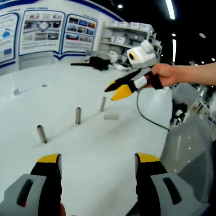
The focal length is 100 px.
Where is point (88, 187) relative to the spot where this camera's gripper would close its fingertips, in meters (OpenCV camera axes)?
(-0.024, 0.102, 0.027)

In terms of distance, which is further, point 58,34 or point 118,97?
point 58,34

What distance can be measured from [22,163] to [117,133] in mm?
280

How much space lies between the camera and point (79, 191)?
129 mm

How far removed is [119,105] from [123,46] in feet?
8.119

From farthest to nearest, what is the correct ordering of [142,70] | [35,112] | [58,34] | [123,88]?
[58,34], [35,112], [142,70], [123,88]

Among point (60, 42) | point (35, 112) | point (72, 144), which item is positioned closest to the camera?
point (72, 144)

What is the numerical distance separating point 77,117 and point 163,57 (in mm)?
5965

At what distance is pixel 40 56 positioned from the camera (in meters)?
0.702

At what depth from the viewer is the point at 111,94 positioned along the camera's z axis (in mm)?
509

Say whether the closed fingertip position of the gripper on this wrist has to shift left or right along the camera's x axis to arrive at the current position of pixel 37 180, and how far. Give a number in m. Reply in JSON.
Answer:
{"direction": "left", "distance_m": 0.038}

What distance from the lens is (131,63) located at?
0.890 feet

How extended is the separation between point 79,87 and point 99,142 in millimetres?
342

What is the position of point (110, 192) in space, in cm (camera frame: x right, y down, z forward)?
(1.2, 17.6, 14.3)

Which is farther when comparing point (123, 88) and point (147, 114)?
point (147, 114)

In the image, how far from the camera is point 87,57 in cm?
109.3

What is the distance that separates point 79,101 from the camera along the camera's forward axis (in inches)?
14.93

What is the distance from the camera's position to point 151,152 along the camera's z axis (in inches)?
10.08

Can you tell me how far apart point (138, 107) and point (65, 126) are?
34.6 centimetres

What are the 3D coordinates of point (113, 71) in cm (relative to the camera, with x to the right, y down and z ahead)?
(7.1, -41.6, 103.2)

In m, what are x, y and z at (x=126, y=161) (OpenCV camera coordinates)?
(0.051, 0.137, 0.216)

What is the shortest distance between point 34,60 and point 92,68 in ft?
2.101

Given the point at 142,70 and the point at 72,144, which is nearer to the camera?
the point at 72,144

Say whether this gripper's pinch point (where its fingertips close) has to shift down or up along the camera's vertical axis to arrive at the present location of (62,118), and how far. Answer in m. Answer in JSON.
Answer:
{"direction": "up", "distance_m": 0.027}

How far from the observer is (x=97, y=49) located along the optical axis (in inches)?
98.86

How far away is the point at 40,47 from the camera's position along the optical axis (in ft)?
4.267

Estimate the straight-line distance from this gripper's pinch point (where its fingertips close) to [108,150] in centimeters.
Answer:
13.0
